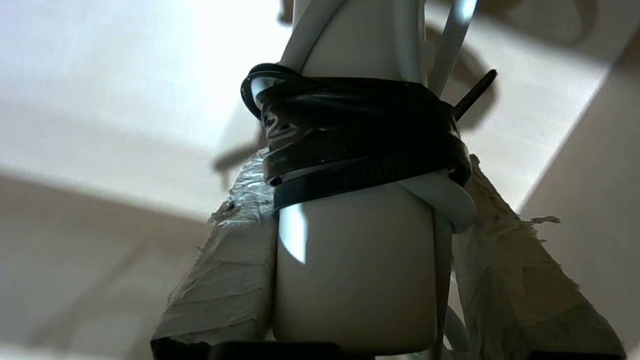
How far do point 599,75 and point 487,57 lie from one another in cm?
7.6

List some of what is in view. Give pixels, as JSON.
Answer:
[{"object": "hair dryer", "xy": [354, 275]}]

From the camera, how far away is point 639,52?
0.724 ft

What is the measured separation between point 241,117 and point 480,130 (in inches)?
6.41

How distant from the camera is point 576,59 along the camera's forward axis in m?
0.235

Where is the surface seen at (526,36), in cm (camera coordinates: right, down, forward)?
(12.6, -8.8, 22.9)

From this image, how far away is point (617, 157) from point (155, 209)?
1.007ft

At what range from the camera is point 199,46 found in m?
0.233

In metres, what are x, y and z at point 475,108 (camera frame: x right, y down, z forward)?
(0.104, -0.048, 0.253)

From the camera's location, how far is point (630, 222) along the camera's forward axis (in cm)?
20.3

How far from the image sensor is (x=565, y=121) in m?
0.255

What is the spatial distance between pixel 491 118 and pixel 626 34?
0.092 meters

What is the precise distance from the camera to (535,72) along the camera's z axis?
0.239 metres

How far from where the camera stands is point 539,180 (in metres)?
0.275

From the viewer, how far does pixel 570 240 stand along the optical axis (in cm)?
23.7
